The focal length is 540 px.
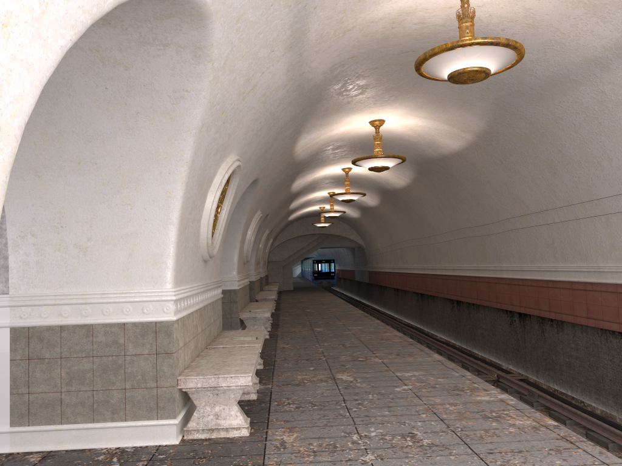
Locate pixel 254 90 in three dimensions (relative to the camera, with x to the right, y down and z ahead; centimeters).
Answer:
(-53, -135, 507)

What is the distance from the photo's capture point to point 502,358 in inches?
471

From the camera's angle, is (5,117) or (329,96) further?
(329,96)

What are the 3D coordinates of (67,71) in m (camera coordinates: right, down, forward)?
(-1.64, -1.09, 3.63)

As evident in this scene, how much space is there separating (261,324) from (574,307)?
554cm

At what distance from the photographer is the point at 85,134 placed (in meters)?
4.04

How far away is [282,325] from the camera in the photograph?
12.6 metres

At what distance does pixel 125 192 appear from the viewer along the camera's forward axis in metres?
4.29

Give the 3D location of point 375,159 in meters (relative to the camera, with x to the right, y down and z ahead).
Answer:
(1.15, -1.30, 9.60)

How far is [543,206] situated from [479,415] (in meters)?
5.54

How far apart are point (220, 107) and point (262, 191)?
19.8ft

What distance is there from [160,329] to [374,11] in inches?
143

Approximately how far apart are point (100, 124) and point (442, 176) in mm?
9630

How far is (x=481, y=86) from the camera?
763cm

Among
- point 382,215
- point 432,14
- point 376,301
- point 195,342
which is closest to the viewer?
point 195,342

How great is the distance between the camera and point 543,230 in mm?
9494

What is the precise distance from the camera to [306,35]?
4965 millimetres

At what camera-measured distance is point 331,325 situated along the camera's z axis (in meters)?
12.2

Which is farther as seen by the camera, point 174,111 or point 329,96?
point 329,96

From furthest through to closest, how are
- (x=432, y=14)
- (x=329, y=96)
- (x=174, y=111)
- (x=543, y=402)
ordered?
(x=543, y=402)
(x=329, y=96)
(x=432, y=14)
(x=174, y=111)

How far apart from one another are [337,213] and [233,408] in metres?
15.0

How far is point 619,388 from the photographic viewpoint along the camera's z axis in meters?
7.79

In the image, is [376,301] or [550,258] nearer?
[550,258]
